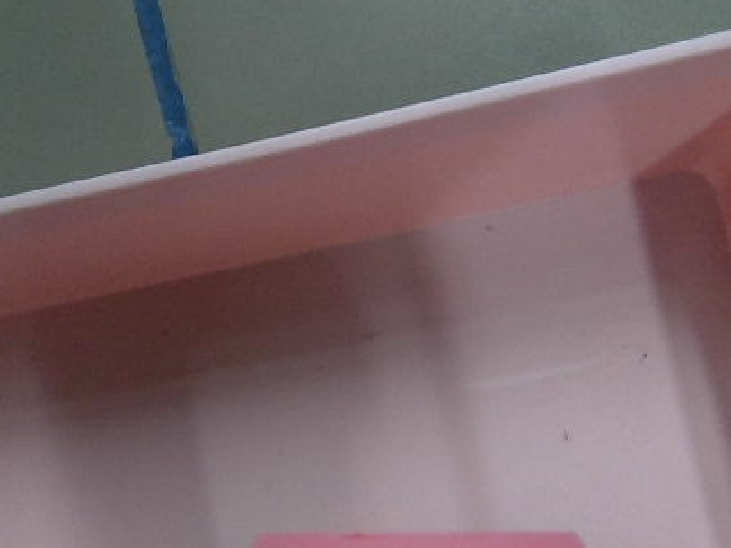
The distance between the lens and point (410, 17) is 13 in.
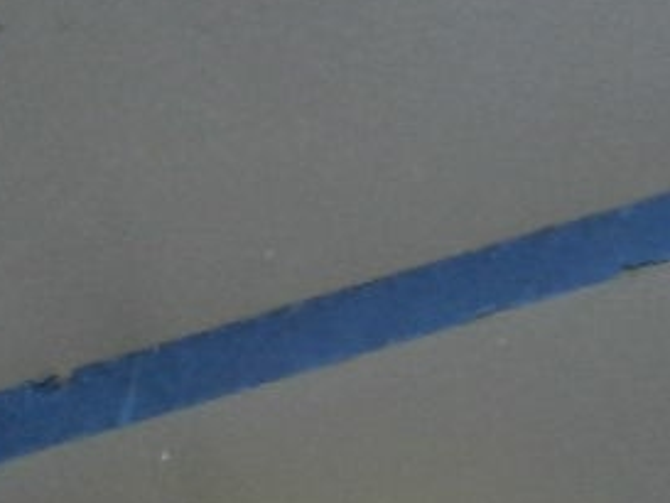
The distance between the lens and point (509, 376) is 7 in.
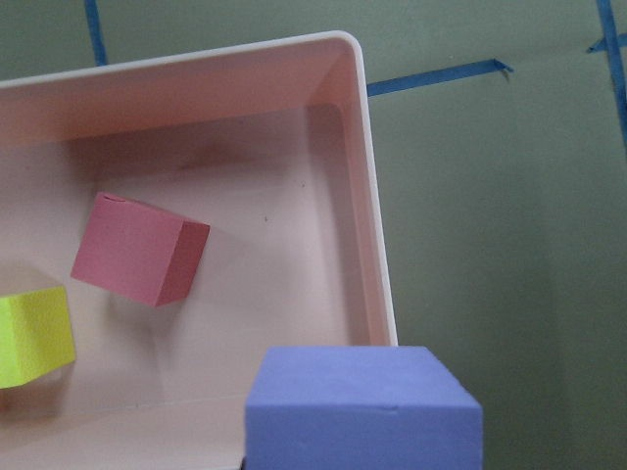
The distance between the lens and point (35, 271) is 14 in.
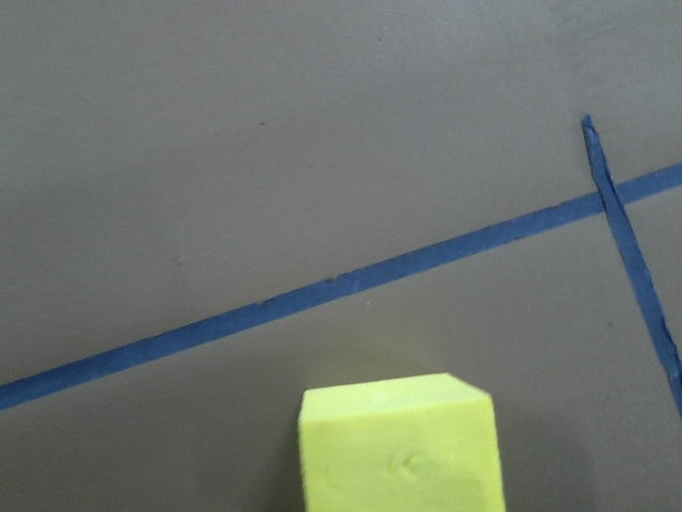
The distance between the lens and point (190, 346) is 8 in.
